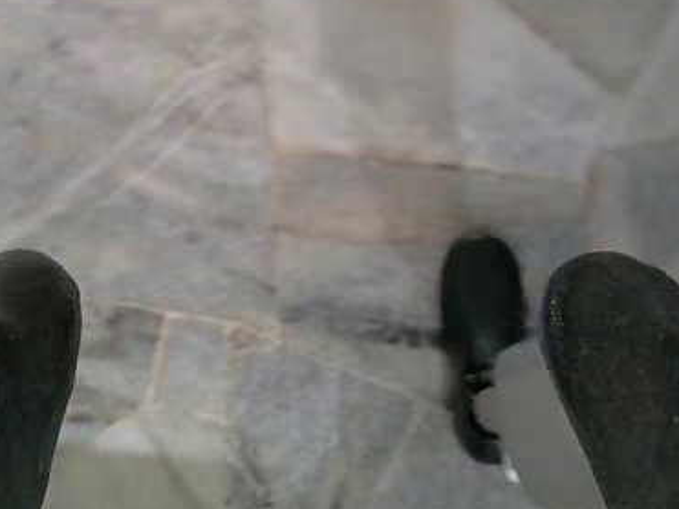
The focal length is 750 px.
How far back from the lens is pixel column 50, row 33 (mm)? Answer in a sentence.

The camera is separated from pixel column 50, row 33 by 684 millimetres.

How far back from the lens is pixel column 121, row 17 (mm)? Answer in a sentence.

The camera is separated from pixel column 121, row 17 by 678 millimetres.

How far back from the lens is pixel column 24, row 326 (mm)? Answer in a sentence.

The camera is separated from pixel column 24, row 326 by 76 millimetres.

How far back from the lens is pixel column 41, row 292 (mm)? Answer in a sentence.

The camera is separated from pixel column 41, row 292 by 85 millimetres.

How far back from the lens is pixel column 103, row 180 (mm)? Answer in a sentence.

The camera is separated from pixel column 103, row 180 by 690 millimetres.

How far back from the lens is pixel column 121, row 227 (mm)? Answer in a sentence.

The camera is separated from pixel column 121, row 227 by 692 millimetres.

